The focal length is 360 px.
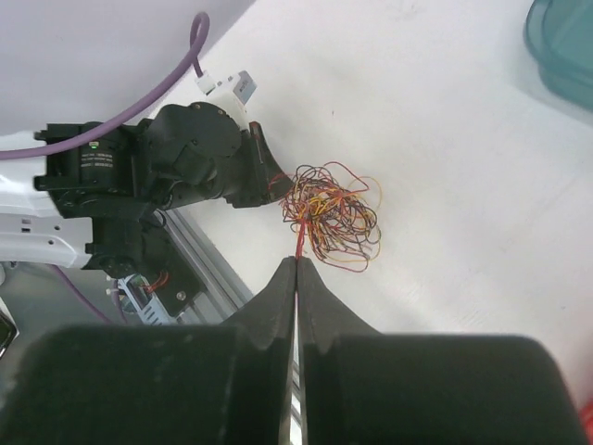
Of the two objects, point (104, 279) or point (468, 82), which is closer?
point (468, 82)

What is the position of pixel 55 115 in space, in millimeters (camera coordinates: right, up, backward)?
(-429, 198, -632)

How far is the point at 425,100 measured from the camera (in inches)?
19.85

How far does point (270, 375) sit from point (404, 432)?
0.023 m

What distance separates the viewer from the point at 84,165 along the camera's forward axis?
302 mm

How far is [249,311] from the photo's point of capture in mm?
90

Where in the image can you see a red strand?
(299, 242)

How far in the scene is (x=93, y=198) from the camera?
0.313 metres

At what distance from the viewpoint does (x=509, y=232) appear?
0.427 metres

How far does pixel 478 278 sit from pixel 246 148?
311 millimetres

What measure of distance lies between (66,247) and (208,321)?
0.698 ft

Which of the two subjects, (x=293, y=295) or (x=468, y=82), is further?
(x=468, y=82)

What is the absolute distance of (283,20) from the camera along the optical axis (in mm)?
632

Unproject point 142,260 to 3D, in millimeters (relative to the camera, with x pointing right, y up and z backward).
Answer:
(-213, -46, -495)

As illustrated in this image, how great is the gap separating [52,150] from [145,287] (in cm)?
33.4

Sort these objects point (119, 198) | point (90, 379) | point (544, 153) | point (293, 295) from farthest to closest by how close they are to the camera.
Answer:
point (544, 153) → point (119, 198) → point (293, 295) → point (90, 379)

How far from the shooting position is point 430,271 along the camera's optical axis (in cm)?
44.5

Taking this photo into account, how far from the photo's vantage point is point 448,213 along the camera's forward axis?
0.455 meters
